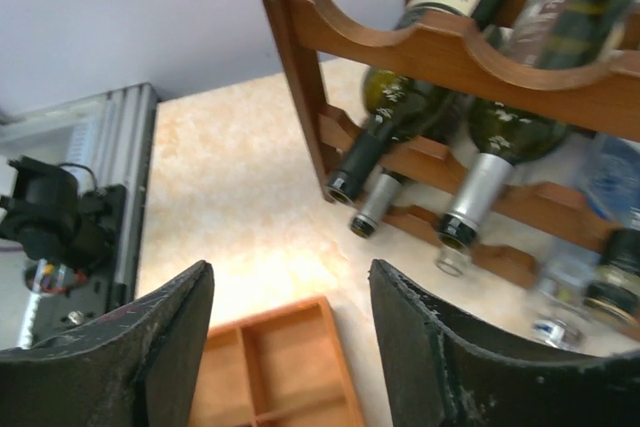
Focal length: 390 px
how far forward must the claw go to be level with the wine bottle seen at 560,39
No need to be exact.
Answer: approximately 19 cm
How far left/right must the TCP travel to sit in line with the wine rack seen at 614,97? No need to be exact.
Answer: 15 cm to the right
What advance is still needed to bring the fingertips level with the wine rack seen at 614,97? No need to be exact.
Answer: approximately 8 cm
What is the lateral distance, with direction, from the gripper tips to the wine bottle seen at 560,39? No need to be exact.
Answer: 19 cm to the right
